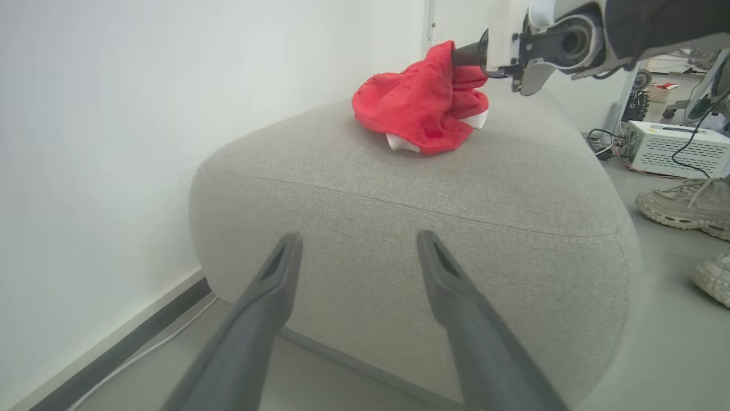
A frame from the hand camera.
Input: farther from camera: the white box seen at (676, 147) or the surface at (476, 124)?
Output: Farther: the white box seen at (676, 147)
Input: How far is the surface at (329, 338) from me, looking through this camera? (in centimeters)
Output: The surface at (329, 338) sits about 35.5 centimeters away.
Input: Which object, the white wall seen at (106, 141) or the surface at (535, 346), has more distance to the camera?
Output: The white wall seen at (106, 141) is further.
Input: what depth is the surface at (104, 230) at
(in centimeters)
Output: Around 44.1 centimeters.
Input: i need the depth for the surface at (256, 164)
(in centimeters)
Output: Estimated at 36.7 centimeters.
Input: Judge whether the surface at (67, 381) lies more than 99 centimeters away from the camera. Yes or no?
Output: no
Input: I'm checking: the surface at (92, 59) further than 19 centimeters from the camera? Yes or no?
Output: yes
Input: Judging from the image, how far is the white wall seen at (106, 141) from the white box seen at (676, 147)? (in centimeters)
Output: Roughly 159.6 centimeters in a straight line.
